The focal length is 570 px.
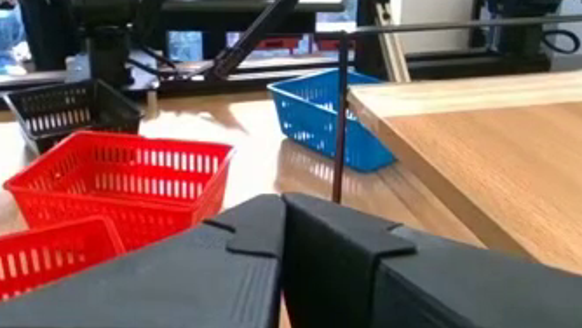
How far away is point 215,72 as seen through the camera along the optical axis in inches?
32.37

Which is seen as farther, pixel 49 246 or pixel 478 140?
pixel 49 246

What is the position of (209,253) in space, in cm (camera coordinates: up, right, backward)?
(-1.0, -0.9, -6.3)

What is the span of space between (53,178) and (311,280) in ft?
1.471

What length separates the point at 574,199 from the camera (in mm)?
227

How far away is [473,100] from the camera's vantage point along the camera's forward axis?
32.6 cm

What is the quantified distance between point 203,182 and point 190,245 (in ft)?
1.512

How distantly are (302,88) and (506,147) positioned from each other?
447 mm

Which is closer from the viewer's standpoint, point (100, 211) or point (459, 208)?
point (459, 208)

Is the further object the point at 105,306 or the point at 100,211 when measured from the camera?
the point at 100,211

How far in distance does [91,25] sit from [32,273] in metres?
0.417

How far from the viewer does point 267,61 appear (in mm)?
926

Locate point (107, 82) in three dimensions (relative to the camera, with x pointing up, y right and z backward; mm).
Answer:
(108, -246, -725)

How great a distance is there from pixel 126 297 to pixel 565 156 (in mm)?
252

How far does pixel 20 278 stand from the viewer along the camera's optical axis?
36.7cm

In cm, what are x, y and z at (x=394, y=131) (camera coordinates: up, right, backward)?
(1.6, 5.0, -28.5)

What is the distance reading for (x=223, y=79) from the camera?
2.738 ft

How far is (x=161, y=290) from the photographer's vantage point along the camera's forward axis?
50 millimetres

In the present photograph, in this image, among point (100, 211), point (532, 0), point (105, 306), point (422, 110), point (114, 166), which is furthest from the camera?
point (532, 0)

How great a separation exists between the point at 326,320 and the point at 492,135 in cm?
22.7

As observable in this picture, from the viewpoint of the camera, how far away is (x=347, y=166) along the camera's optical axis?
60.8 centimetres

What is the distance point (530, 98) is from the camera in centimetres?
33.1

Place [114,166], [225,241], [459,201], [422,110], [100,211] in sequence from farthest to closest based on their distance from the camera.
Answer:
[114,166] → [100,211] → [422,110] → [459,201] → [225,241]
